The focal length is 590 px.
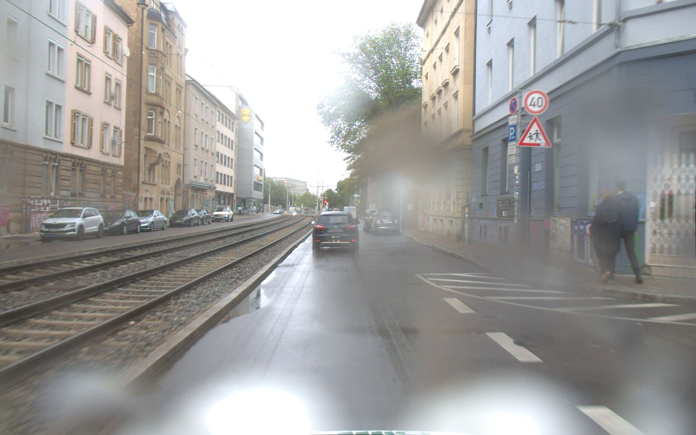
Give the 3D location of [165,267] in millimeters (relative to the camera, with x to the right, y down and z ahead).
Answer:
(-4697, 1269, 14574)

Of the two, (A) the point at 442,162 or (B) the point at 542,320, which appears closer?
(B) the point at 542,320

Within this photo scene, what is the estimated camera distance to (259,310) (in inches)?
367

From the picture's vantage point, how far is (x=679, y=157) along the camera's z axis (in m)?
13.1

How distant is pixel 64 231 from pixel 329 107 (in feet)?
97.6

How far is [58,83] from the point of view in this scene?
33.9 metres

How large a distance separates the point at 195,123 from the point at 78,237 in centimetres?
4022

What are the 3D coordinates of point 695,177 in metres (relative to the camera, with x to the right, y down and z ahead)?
(7.00, -0.72, 11.97)

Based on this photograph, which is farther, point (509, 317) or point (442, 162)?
point (442, 162)

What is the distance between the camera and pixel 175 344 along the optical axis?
21.1 feet

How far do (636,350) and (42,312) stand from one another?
7974 millimetres

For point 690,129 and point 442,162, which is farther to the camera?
point 442,162

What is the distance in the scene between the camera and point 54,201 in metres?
33.9

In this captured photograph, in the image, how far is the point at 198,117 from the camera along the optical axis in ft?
226

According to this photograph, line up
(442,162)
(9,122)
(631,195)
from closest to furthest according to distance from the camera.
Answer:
(631,195) < (9,122) < (442,162)

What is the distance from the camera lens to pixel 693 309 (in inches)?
368

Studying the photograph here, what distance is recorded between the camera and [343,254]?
21261mm

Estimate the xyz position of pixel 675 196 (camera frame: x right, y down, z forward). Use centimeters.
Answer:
(714, -37, 1296)

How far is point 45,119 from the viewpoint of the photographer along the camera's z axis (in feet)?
107

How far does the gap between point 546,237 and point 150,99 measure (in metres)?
41.3

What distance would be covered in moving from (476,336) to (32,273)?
10809 millimetres

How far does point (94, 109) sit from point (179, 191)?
76.1 feet

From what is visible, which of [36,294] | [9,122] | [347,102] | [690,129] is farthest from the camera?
[347,102]
